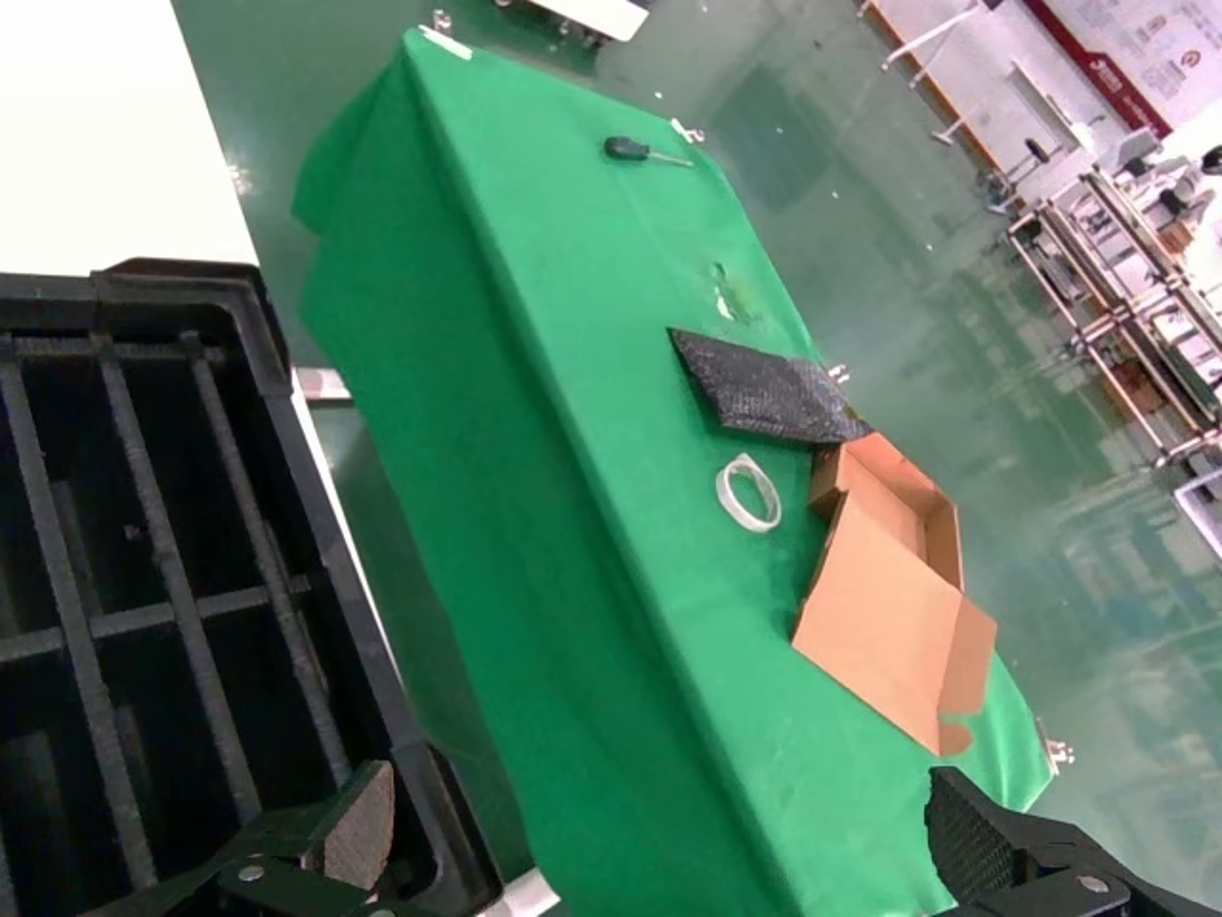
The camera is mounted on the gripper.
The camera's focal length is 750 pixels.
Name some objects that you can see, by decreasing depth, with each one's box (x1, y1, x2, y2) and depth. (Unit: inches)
metal cart: [1006, 166, 1222, 468]; 216.9 in
screwdriver: [603, 136, 693, 168]; 43.8 in
white tape roll: [716, 453, 781, 533]; 35.3 in
open cardboard box: [792, 434, 997, 757]; 34.7 in
black plastic crate: [0, 260, 500, 917]; 12.4 in

